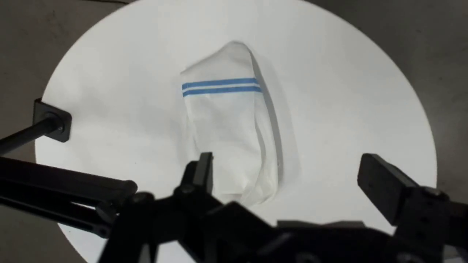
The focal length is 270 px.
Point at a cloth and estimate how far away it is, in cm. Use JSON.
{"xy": [225, 113], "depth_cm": 49.5}
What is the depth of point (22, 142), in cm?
52.2
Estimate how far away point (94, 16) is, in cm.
122.4
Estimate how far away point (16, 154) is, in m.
1.585
